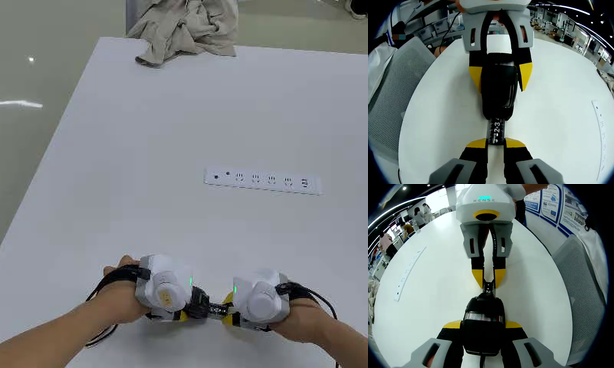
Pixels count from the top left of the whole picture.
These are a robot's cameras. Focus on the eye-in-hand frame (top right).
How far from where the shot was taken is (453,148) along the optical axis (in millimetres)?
112

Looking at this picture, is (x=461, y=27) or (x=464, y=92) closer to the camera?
(x=464, y=92)

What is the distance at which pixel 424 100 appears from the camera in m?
0.175

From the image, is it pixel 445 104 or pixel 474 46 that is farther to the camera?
pixel 445 104

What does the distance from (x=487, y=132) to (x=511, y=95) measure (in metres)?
0.068

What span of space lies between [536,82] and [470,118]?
0.164 m

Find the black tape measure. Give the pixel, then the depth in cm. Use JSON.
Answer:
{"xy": [497, 84], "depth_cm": 9.2}

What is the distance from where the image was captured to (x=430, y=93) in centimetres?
18.9

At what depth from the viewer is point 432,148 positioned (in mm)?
108

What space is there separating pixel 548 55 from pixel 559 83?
0.164 m

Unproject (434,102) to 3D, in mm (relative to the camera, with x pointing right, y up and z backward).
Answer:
(-130, -21, -171)

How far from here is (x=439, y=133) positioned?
128 mm

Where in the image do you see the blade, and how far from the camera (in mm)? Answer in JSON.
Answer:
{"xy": [496, 129], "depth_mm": 117}

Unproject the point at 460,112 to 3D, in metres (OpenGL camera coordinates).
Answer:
(-0.058, -0.038, -0.152)

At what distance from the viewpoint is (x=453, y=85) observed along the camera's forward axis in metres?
0.197

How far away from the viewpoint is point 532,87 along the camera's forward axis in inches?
7.05

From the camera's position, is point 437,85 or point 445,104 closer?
point 445,104

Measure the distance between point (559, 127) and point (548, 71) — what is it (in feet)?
0.531

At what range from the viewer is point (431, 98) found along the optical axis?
0.580ft
